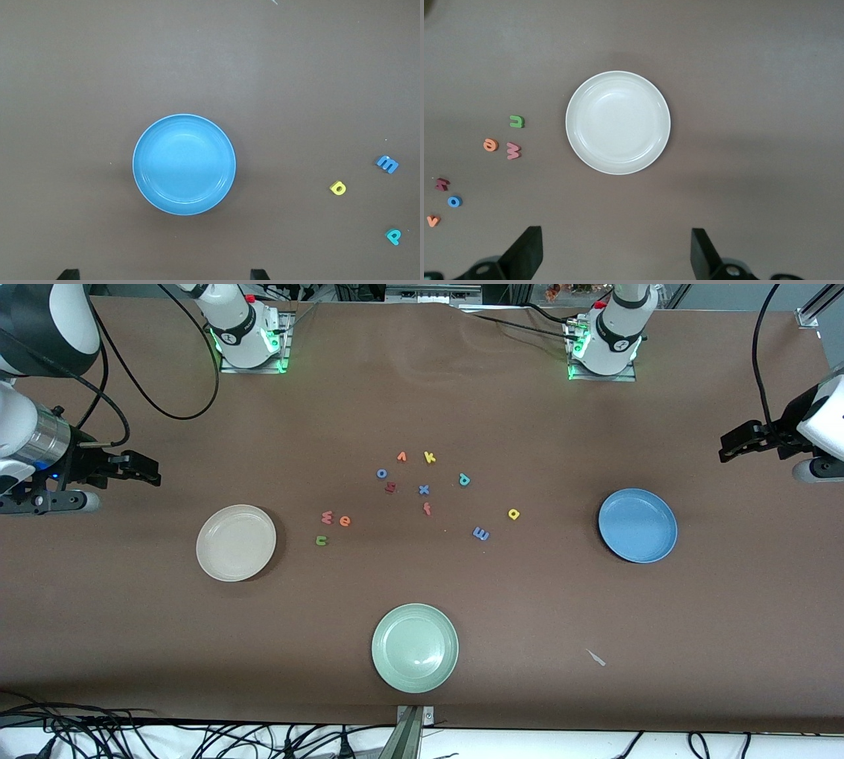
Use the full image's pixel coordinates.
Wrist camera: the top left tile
remaining stroke from the fingertips to the empty blue plate at (x=183, y=165) (centimeters):
40.8
Hand cam up/down from the tool axis for the empty blue plate at (x=183, y=165):
up
